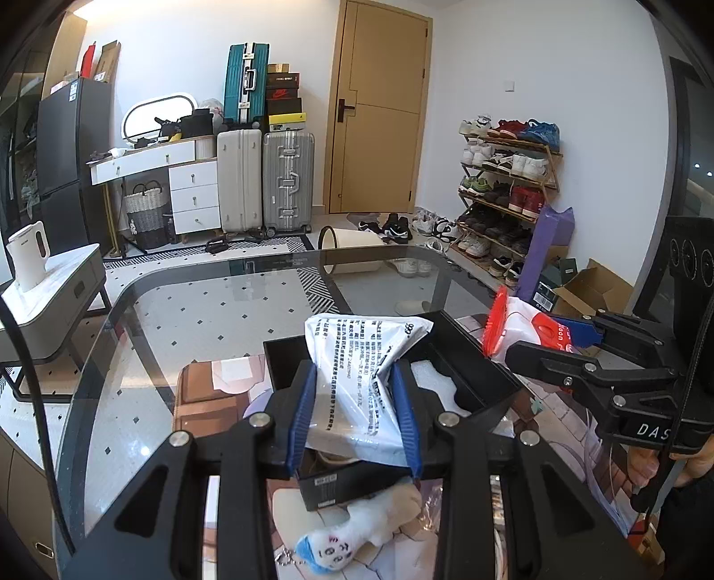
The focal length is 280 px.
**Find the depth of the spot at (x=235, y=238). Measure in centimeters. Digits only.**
172.9

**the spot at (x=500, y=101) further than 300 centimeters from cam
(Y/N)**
N.

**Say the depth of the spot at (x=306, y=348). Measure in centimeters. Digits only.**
22.0

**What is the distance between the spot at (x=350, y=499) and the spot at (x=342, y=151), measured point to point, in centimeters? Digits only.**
241.9

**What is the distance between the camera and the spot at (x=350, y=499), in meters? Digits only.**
0.158

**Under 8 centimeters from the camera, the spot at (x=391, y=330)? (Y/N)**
N.

